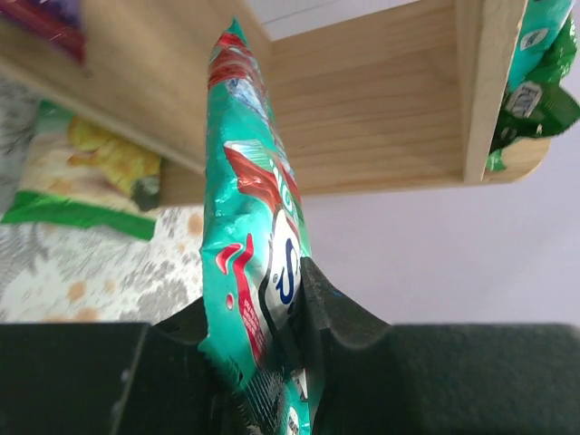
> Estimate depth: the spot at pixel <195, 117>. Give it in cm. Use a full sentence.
The estimated depth of the spot at pixel <195, 117> from the camera is 29.2cm.
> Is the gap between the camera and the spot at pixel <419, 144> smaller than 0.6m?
yes
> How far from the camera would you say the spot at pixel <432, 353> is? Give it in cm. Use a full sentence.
In this image, the depth of the spot at pixel <432, 353> is roughly 3.2cm.
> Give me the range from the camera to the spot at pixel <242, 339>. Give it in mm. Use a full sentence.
Seen from the camera, the spot at pixel <242, 339> lies at a depth of 64mm.
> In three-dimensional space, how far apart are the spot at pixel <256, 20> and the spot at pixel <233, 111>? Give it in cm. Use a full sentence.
As the crow flies, the spot at pixel <256, 20> to the spot at pixel <233, 111> is 33.7cm.
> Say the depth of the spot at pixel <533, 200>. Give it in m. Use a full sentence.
The range from the camera to the spot at pixel <533, 200> is 0.543m.
